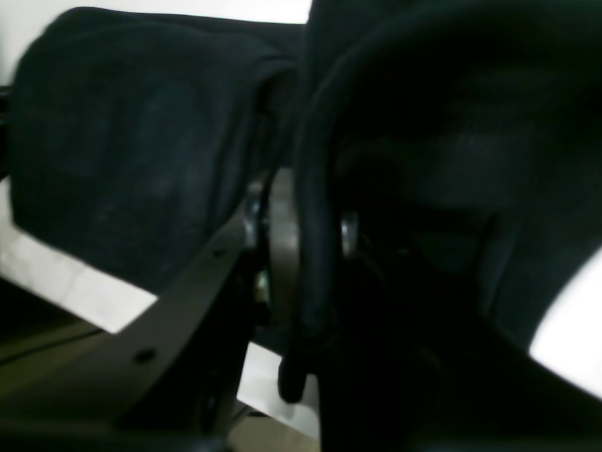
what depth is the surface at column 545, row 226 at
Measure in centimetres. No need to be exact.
15 centimetres or so.

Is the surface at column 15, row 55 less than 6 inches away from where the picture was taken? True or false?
False.

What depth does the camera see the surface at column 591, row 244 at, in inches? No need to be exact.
I'd say 6 inches.

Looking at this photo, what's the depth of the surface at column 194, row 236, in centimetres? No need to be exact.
About 19 centimetres.

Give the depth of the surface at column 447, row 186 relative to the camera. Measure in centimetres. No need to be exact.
Approximately 16 centimetres.

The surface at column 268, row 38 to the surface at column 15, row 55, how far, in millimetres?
My estimate is 233 millimetres.

